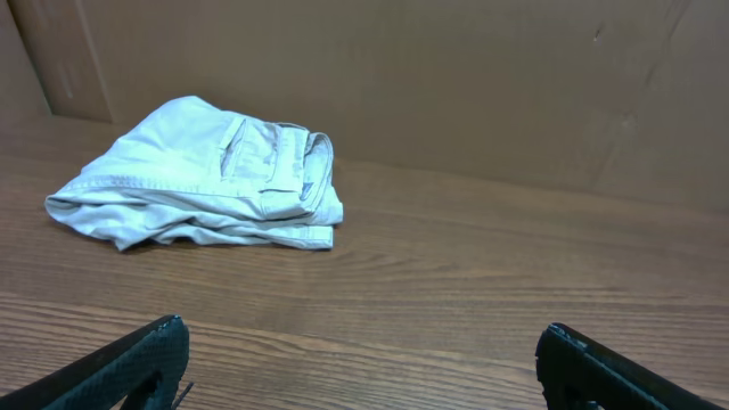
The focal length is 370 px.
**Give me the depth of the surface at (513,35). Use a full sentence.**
The range from the camera to the surface at (513,35) is 50.2 cm.

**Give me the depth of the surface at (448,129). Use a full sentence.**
The range from the camera to the surface at (448,129) is 57.9 cm.

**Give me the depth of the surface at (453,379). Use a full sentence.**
The range from the camera to the surface at (453,379) is 28.0 cm.

